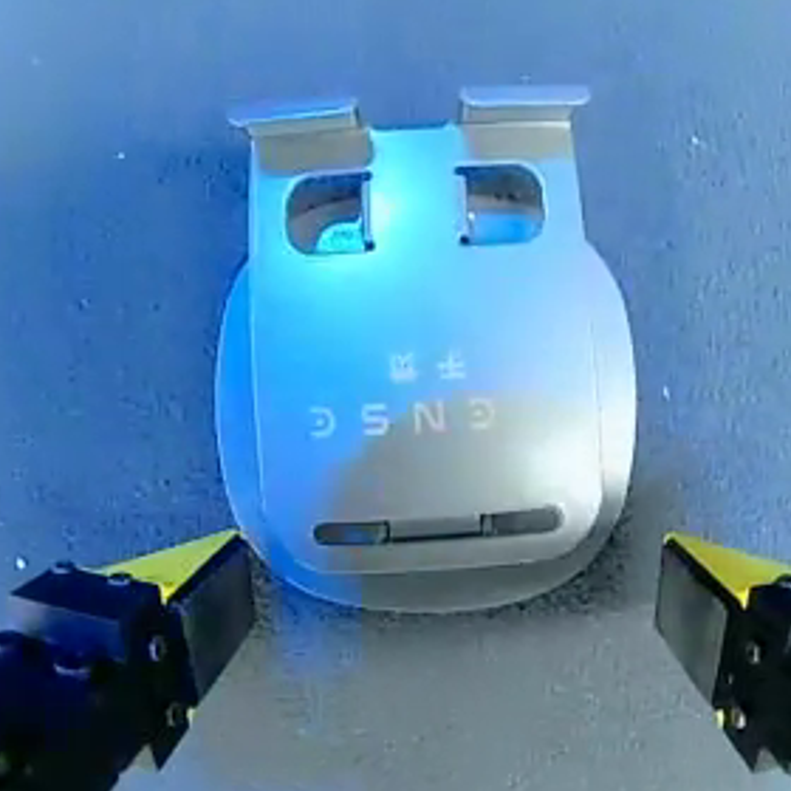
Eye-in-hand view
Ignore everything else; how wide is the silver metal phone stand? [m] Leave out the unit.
0.083
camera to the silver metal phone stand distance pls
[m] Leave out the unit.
0.098
